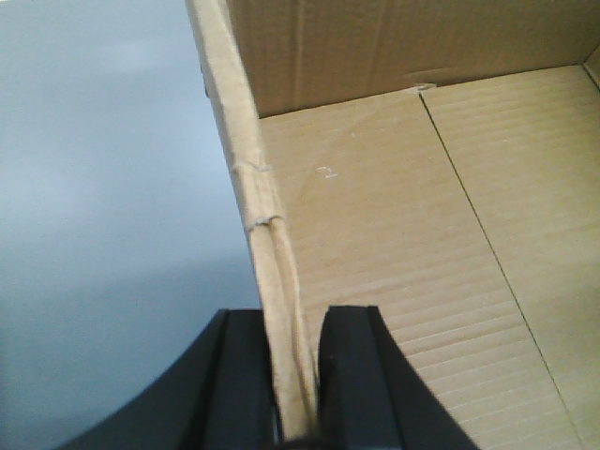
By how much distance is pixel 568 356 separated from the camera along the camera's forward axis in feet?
0.936

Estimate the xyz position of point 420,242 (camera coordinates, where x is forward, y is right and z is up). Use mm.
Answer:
(309, 89, -26)

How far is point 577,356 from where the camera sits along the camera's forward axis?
0.286 metres

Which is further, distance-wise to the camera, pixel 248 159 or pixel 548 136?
pixel 548 136

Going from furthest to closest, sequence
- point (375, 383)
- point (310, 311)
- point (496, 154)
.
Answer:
point (496, 154) → point (310, 311) → point (375, 383)

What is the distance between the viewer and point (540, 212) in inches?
12.83

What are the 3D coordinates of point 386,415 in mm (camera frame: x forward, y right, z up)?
(71, 15, -33)

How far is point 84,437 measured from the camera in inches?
2.53

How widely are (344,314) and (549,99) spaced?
34.0 cm

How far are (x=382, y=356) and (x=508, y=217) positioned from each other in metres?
0.272

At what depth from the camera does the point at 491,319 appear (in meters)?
0.291

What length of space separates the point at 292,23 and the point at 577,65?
0.264 metres

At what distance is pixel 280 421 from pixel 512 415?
0.794ft

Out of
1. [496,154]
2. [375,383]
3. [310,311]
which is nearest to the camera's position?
[375,383]

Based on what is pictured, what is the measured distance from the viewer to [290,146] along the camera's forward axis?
0.338 m

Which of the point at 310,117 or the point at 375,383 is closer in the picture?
the point at 375,383

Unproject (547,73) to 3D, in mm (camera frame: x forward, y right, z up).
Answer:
(371, 207, 104)

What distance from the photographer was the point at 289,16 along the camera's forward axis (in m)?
0.257

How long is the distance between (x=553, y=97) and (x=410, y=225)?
0.164 m

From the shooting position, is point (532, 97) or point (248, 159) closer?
point (248, 159)

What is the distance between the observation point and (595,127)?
0.358 metres

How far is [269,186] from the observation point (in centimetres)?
9.7
